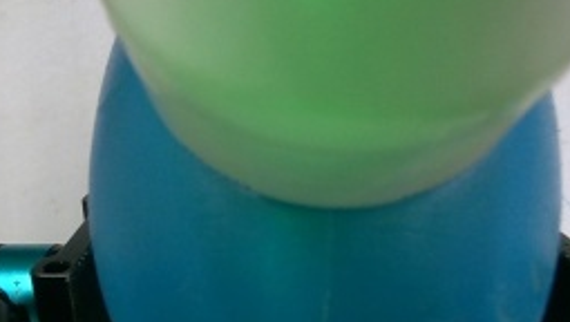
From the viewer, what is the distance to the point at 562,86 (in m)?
0.247

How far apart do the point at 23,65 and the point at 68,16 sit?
0.037 m

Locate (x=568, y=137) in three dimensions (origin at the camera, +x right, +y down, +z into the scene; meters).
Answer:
(0.131, -0.011, 0.236)

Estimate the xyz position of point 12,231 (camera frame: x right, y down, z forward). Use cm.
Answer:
(-12.5, 3.2, 21.2)

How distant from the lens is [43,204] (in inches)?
8.59

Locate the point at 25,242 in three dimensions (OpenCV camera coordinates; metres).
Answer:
(-0.118, 0.037, 0.211)

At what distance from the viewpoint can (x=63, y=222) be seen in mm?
215

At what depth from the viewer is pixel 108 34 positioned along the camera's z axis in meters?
0.258

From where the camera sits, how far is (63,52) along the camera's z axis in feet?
0.831

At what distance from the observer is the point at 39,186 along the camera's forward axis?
22.2cm

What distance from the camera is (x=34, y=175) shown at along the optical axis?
22.4 centimetres

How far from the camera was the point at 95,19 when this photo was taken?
0.263m

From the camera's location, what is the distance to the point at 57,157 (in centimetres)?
22.8
